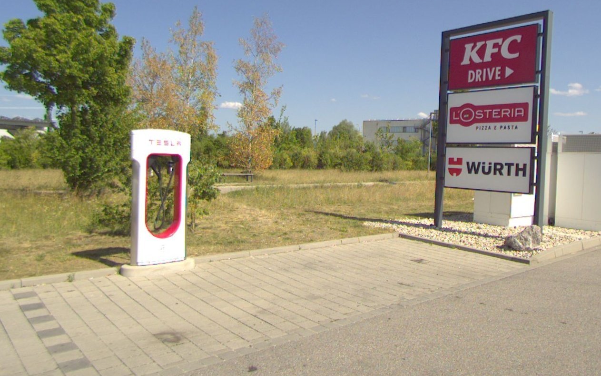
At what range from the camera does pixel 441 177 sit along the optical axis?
1039 centimetres

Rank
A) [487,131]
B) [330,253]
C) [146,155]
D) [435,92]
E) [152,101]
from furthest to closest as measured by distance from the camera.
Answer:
[152,101] > [435,92] > [487,131] > [330,253] > [146,155]

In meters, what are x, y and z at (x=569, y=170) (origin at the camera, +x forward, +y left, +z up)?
(11.10, -6.61, 0.40)

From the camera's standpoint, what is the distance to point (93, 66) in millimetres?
10878

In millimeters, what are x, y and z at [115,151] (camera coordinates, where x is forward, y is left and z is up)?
(12064, 4603, 880)

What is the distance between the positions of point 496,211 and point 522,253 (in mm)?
3306

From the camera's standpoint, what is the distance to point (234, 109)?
88.0ft

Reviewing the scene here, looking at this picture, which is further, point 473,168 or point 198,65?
point 198,65

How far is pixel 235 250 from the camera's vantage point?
744 centimetres

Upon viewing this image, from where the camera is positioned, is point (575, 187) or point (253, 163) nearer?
point (575, 187)

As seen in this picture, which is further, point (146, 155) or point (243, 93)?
point (243, 93)

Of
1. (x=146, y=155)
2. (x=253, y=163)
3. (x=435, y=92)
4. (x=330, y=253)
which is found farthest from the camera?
(x=253, y=163)

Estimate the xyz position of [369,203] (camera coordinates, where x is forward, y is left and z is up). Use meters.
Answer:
(15.13, -2.25, -0.48)

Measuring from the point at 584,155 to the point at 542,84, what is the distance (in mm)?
3255

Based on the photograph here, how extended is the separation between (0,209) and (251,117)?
1742 cm

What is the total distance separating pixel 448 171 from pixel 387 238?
2.24m

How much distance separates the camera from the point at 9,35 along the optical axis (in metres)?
10.9

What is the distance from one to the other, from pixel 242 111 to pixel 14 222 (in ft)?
61.1

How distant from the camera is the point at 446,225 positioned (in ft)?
34.2

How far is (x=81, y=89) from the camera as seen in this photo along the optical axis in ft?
36.3

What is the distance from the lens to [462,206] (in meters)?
15.4

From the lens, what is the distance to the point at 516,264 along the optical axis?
291 inches

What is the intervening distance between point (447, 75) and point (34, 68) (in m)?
9.15
